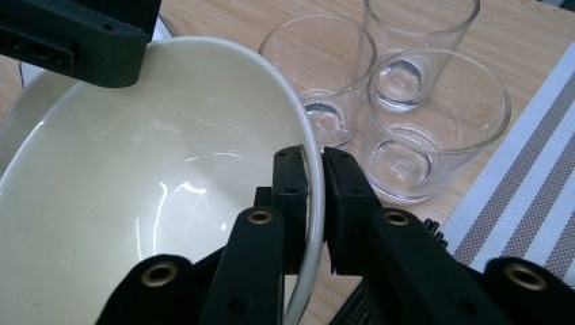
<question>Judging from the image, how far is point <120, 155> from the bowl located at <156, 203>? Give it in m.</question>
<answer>0.036 m</answer>
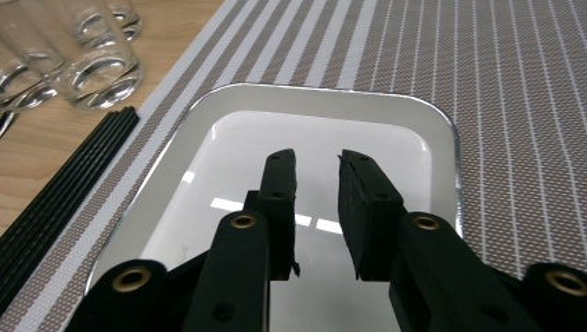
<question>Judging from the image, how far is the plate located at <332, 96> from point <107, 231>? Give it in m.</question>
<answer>0.149 m</answer>
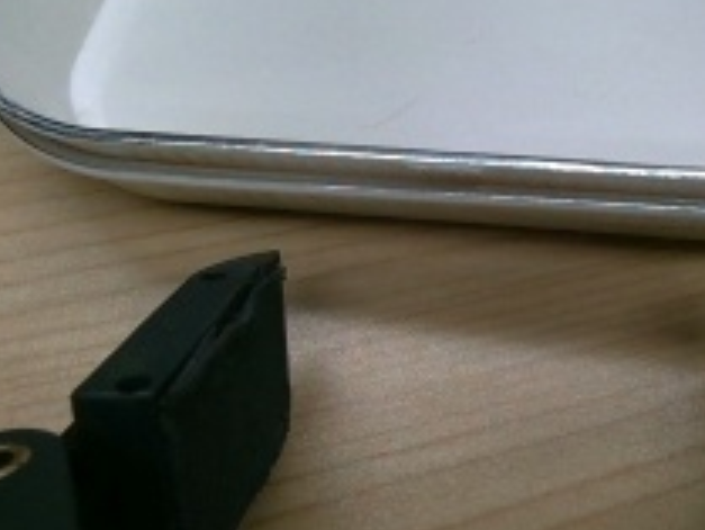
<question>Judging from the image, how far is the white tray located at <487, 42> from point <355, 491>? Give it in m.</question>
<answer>0.081 m</answer>
